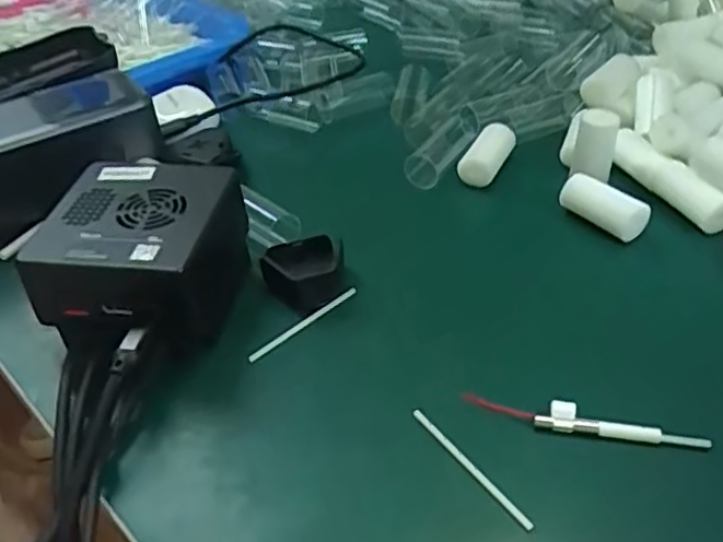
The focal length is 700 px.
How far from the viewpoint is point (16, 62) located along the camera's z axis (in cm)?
45.9

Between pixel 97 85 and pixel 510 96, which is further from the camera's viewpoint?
pixel 510 96

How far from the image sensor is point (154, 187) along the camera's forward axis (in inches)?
12.32

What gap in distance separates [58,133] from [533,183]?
258 mm

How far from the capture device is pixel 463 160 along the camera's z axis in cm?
38.4

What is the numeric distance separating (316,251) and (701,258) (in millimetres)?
187

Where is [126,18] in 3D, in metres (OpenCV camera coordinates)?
(-0.184, -0.198, 0.545)

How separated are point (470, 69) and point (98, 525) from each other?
1.188 feet

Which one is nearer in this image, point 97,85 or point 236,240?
point 236,240

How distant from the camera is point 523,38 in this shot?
50.5cm

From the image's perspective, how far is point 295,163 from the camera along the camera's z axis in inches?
18.17

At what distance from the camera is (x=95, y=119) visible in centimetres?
37.5

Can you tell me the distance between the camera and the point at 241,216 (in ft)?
1.11

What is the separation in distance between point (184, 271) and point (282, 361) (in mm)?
59

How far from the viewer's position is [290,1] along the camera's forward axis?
0.60 meters

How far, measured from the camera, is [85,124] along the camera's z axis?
1.227 ft

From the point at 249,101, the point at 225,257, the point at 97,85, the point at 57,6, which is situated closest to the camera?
the point at 225,257

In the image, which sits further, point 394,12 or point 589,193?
point 394,12

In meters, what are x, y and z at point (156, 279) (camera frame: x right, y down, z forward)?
(-0.080, 0.003, 0.272)

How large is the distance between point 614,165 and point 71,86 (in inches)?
12.04

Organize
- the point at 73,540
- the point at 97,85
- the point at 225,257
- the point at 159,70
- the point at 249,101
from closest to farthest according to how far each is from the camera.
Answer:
the point at 73,540, the point at 225,257, the point at 97,85, the point at 249,101, the point at 159,70

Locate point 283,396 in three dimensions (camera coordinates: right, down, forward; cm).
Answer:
(-3.2, 5.2, 28.7)

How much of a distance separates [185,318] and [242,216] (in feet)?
0.23
